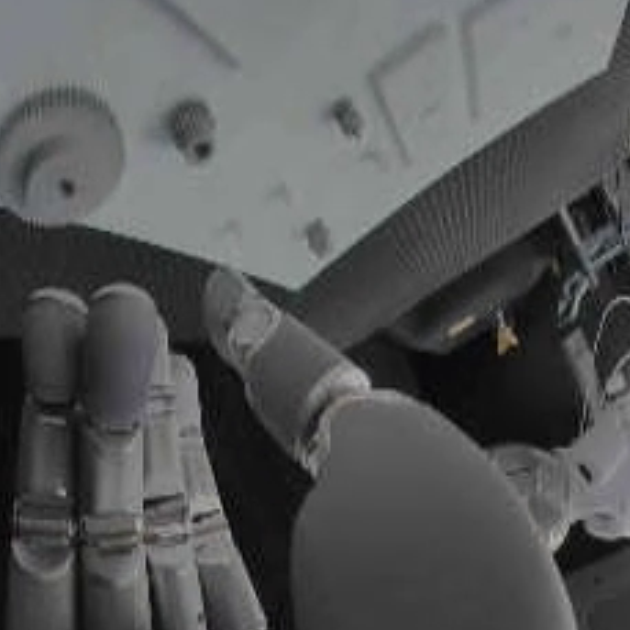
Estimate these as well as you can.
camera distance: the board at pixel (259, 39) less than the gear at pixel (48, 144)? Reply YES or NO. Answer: NO
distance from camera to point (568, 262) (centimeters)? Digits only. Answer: 122.3
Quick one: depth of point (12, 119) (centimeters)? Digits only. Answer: 12.4
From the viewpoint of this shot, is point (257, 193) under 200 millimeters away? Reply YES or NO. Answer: NO
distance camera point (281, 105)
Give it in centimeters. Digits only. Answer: 20.7
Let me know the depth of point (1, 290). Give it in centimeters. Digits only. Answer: 19.0
